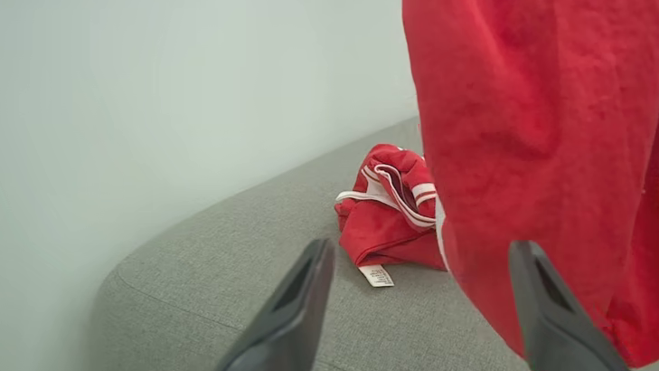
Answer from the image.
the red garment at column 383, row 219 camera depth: 46.3 cm
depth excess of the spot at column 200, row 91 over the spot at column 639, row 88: 49.5 cm
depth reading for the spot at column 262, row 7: 70.4 cm
